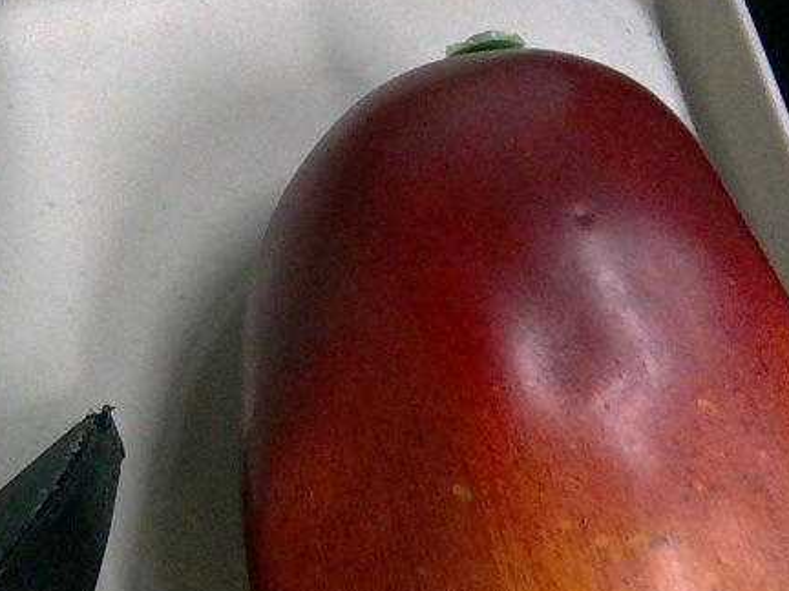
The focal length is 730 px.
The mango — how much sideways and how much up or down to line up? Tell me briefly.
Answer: Shift 1 centimetre right and 3 centimetres up.
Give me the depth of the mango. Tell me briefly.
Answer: Estimated at 6 centimetres.
